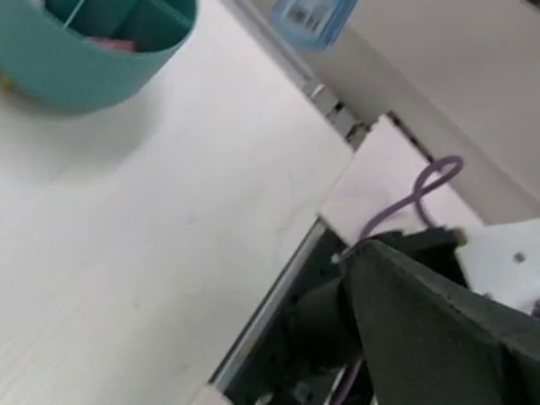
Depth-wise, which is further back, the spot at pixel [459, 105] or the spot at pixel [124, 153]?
The spot at pixel [459, 105]

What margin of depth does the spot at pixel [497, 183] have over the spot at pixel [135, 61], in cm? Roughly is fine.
Approx. 33 cm

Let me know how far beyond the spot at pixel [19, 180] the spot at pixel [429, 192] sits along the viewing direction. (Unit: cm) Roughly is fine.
Approx. 29 cm

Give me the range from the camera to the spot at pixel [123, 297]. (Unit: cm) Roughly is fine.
Approx. 42 cm

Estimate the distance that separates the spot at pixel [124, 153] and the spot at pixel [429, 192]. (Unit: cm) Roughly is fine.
Approx. 36 cm

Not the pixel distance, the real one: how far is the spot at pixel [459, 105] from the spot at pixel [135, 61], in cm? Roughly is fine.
Approx. 41 cm

